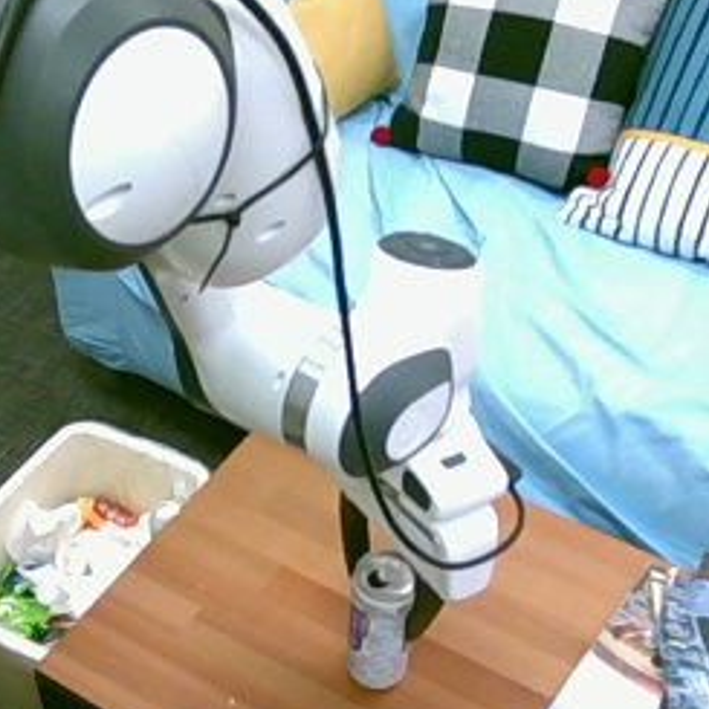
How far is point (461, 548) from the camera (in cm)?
83.0
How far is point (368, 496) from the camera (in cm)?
93.0
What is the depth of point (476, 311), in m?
0.779
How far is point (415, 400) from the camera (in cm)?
72.5
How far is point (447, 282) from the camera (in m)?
0.749
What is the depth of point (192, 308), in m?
0.712
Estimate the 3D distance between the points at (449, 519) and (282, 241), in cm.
34.3
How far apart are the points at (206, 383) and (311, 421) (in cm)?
8.6
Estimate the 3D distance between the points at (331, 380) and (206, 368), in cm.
9.3
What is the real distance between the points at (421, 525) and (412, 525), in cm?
1.2
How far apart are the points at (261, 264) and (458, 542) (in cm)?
34.6
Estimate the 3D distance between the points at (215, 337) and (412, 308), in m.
0.130
